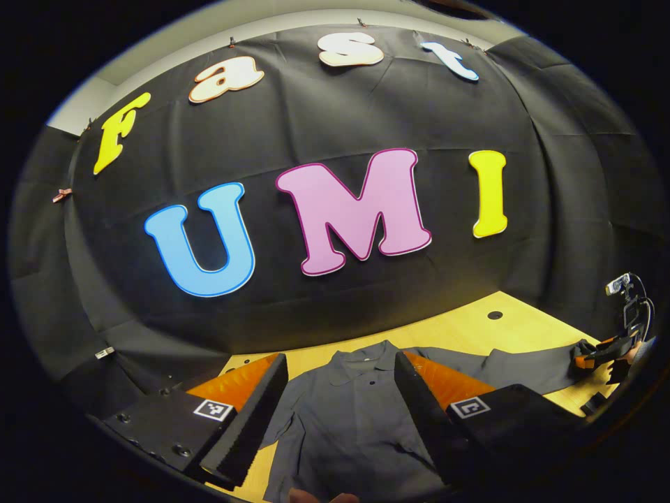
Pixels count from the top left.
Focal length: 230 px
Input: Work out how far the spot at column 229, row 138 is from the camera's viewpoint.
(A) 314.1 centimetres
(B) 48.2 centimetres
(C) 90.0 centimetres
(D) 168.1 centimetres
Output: B
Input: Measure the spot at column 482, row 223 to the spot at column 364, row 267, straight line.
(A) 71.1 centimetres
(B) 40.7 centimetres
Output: B
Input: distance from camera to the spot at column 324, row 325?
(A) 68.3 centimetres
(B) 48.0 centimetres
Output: A
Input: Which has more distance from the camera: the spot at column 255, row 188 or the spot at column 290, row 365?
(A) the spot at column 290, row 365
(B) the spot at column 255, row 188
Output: A
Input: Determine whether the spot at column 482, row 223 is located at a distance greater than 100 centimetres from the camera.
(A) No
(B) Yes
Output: A
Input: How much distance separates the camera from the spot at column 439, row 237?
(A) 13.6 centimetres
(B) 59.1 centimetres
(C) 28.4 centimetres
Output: B
